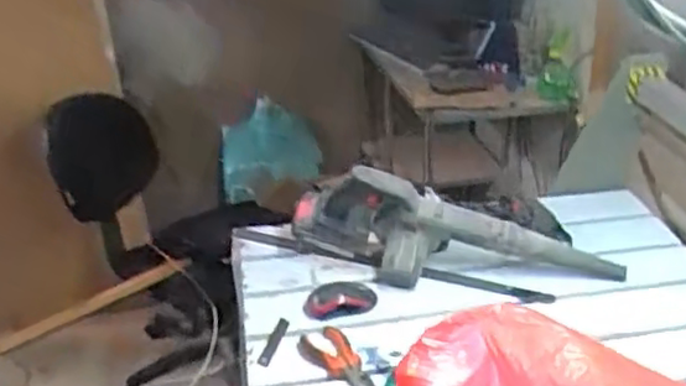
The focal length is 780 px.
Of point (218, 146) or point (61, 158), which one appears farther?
point (218, 146)

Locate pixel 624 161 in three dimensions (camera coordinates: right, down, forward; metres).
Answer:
(0.534, -0.061, 1.439)

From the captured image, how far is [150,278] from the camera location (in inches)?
73.37

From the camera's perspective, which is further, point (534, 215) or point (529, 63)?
point (529, 63)

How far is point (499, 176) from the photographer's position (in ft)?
7.174

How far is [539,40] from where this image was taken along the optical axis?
71.10 inches

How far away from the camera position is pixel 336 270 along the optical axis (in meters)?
1.146

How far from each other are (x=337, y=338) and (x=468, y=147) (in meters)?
1.307

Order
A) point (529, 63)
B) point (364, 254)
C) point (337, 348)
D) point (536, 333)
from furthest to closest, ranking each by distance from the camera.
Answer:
point (529, 63), point (364, 254), point (337, 348), point (536, 333)

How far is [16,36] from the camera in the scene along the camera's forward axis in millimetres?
1923

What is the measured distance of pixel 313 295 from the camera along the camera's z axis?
3.512 feet

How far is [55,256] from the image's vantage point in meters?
1.973

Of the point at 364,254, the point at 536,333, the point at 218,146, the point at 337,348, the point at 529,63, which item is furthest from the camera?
the point at 218,146

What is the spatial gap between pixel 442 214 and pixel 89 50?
3.880ft

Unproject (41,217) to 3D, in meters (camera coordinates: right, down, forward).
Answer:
(-0.700, 0.060, 1.960)

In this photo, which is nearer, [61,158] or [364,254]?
[364,254]

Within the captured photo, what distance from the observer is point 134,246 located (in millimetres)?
1917

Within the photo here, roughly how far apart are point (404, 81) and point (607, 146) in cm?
65.6

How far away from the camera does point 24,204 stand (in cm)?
195.9

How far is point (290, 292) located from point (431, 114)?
788mm

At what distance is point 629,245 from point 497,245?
283mm

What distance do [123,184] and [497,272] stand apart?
3.577 ft

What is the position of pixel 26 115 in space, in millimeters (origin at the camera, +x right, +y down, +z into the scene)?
(-728, -177, 1960)
